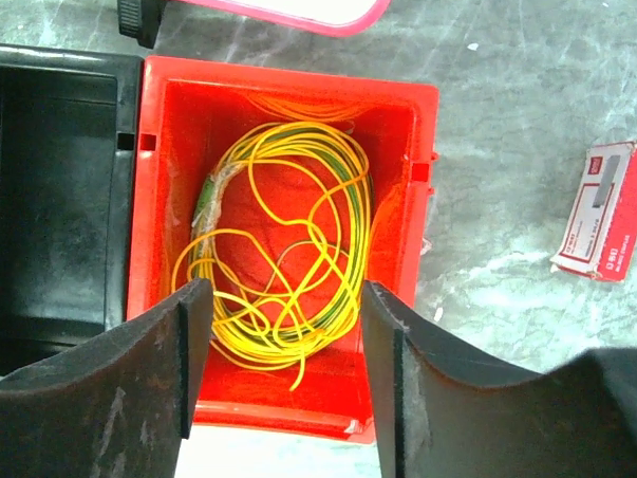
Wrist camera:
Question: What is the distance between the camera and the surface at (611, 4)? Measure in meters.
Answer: Roughly 0.255 meters from the viewpoint.

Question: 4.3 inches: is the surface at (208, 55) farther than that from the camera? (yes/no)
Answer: yes

